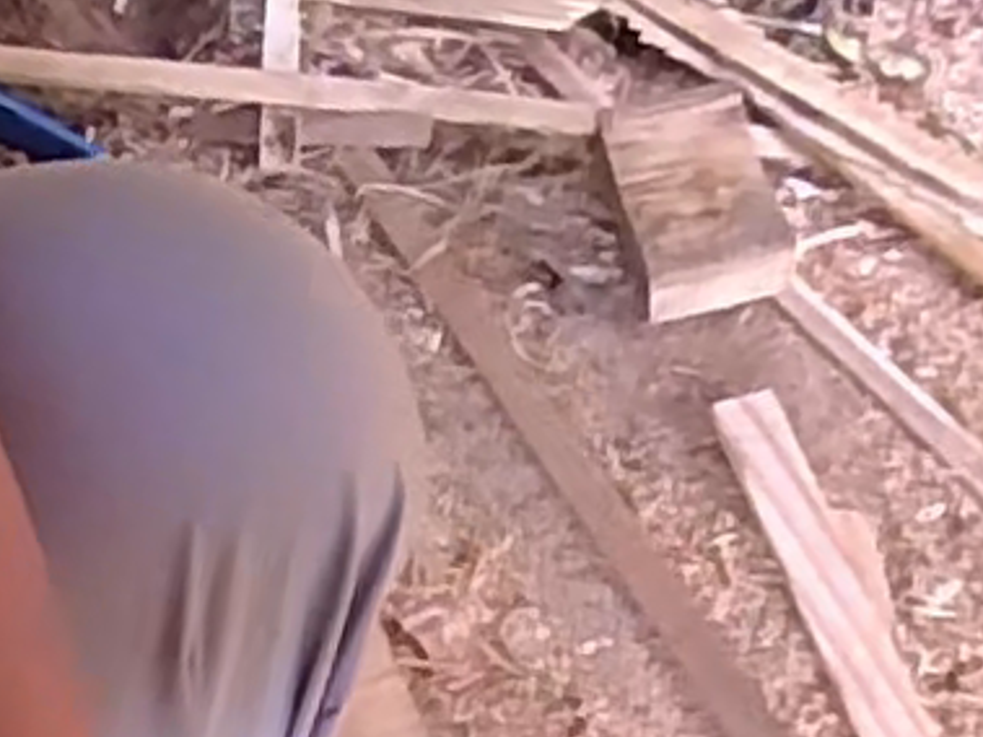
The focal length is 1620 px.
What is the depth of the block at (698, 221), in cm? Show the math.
Endpoints: (669, 101), (731, 311)
Physical span ≈ 12.6 cm
Span in pixels = sqrt((731 - 669)^2 + (311 - 101)^2) = 219 px
Distance from the camera = focal length * physical span / span in pixels = 1620 * 12.6 / 219 = 93.2 cm
